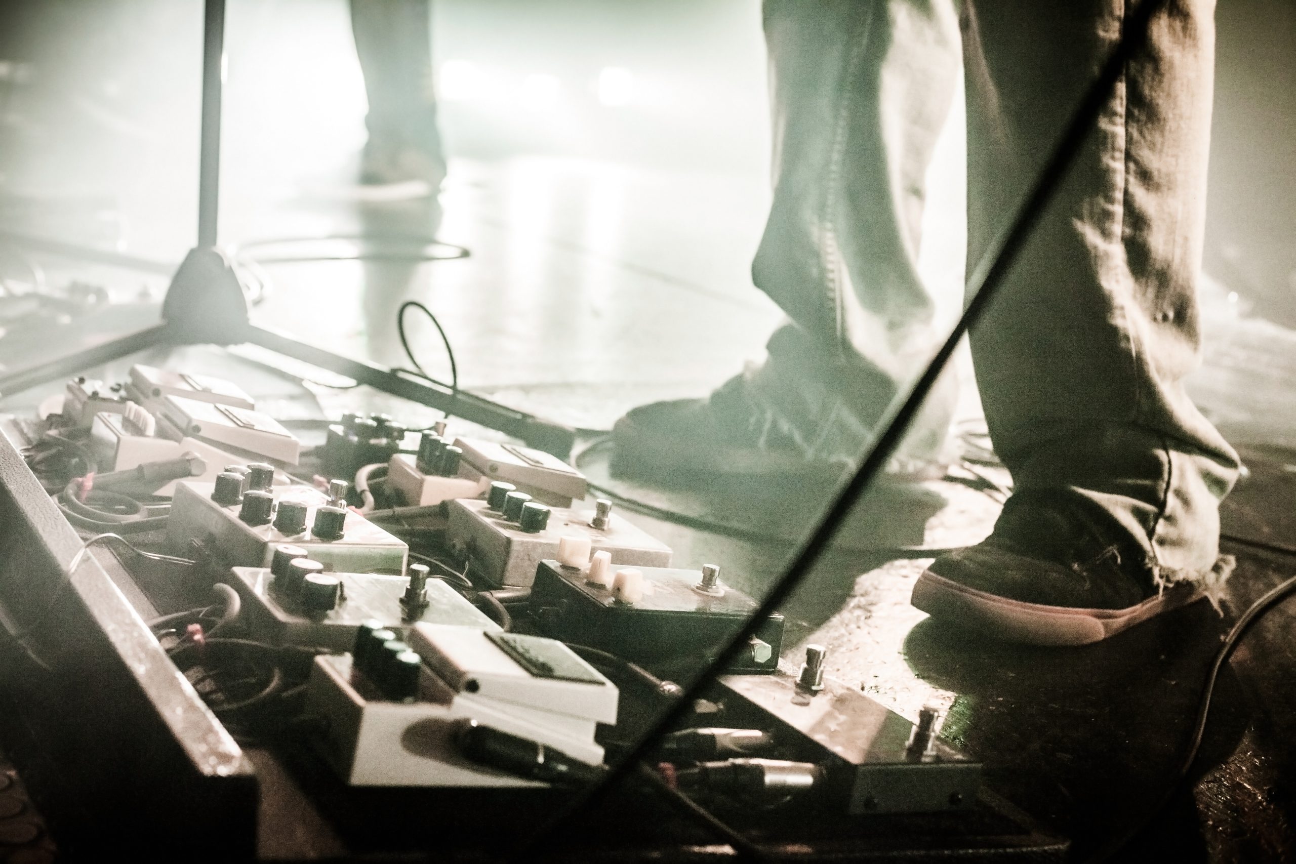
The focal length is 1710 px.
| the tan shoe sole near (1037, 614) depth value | 1.34 m |
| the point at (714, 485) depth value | 1.69 m |
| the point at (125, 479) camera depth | 1.31 m |
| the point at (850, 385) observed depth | 1.72 m |
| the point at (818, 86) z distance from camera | 1.67 m |
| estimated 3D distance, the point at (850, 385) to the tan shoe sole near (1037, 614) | 0.44 m |
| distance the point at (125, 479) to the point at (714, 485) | 0.60 m |
